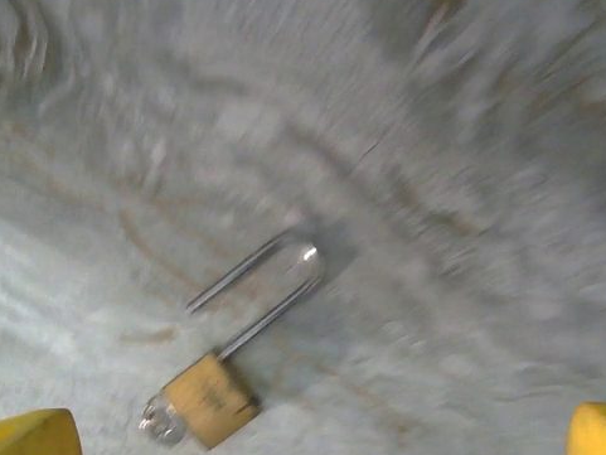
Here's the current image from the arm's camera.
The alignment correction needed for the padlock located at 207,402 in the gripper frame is 4.2 centimetres to the left and 5.7 centimetres down.
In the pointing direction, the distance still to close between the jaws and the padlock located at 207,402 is 6.9 centimetres.
